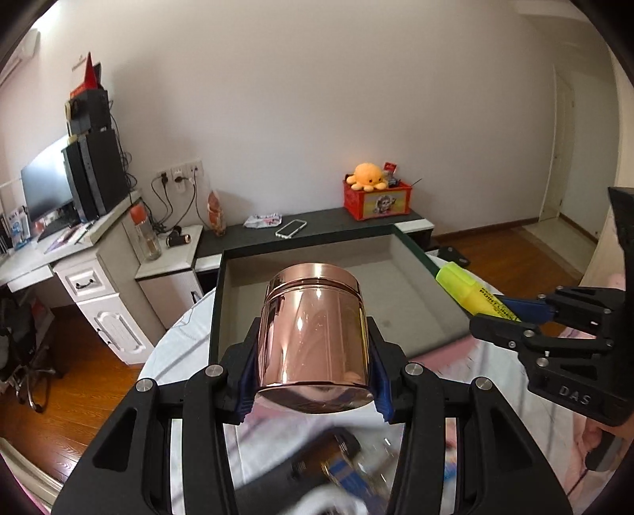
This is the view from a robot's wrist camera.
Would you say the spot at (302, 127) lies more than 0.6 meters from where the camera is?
Yes
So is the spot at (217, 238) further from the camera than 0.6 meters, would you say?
Yes
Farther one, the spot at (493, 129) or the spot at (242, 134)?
The spot at (493, 129)
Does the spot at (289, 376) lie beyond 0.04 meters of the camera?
Yes
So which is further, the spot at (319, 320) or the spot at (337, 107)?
The spot at (337, 107)
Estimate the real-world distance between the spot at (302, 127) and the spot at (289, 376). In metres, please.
About 1.224 meters
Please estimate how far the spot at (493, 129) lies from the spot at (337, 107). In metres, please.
About 1.308 meters
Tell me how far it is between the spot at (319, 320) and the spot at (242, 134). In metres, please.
About 1.181 meters
